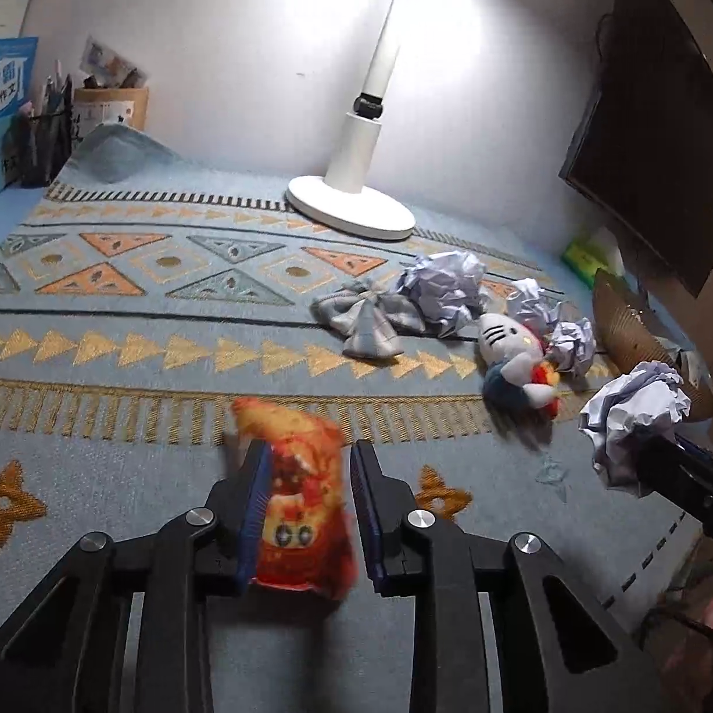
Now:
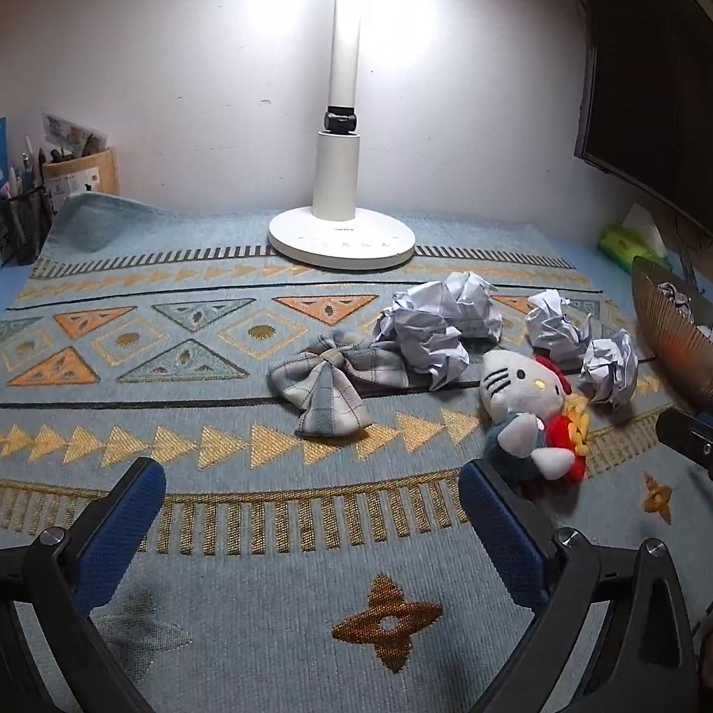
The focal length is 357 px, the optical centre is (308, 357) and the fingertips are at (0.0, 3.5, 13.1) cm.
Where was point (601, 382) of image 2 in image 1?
[566, 354]
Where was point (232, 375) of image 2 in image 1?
[280, 302]
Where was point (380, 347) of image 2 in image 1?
[403, 297]
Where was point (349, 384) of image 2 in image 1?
[384, 320]
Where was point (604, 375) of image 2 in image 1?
[569, 348]
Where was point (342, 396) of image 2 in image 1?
[379, 328]
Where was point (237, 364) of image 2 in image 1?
[281, 294]
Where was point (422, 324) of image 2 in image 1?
[441, 282]
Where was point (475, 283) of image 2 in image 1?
[472, 262]
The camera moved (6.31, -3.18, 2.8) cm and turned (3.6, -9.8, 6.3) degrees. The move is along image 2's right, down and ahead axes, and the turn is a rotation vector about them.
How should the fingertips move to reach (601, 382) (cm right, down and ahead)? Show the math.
In image 1: (566, 354)
Lens distortion: large, but it mostly cancels out here
Corrected for the turn = (566, 354) rotated by (-3.6, 9.8, -6.3) degrees = (672, 341)
Parallax in x = 672 − 601 = 71 px
Pixels from centre = 672 − 308 = 364 px
Depth = (focal length × move right − pixels from centre × move ahead) ÷ parallax = (357 × 6.31 − 364 × 2.8) ÷ 71 = (2252.67 − 1019.2) ÷ 71 = 1233.47 ÷ 71 = 17.4 cm
Right of the camera ≈ 19.0 cm
Down from the camera ≈ 1.6 cm
Offset = (right, down, depth) − fingertips = (19.0, 1.6, 17.4) − (0.0, 3.5, 13.1) = (19.0, -1.9, 4.3) cm
Would the fingertips close on that exact spot? no
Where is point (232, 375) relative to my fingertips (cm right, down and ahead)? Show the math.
In image 1: (280, 302)
Lens distortion: small
Corrected for the turn = (280, 302) rotated by (-3.6, 9.8, -6.3) degrees = (336, 325)
Parallax in x = 336 − 232 = 104 px
Pixels from centre = 336 − 308 = 28 px
Depth = (focal length × move right − pixels from centre × move ahead) ÷ parallax = (357 × 6.31 − 28 × 2.8) ÷ 104 = (2252.67 − 78.4) ÷ 104 = 2174.27 ÷ 104 = 20.9 cm
Right of the camera = (x − centre x) × depth ÷ focal length = (232 − 308) × 20.9 ÷ 357 = -4.4 cm
Down from the camera = (y − centre y) × depth ÷ focal length = (375 − 357) × 20.9 ÷ 357 = 1.1 cm
Offset = (right, down, depth) − fingertips = (-4.4, 1.1, 20.9) − (0.0, 3.5, 13.1) = (-4.4, -2.4, 7.8) cm
Would the fingertips close on that exact spot? no
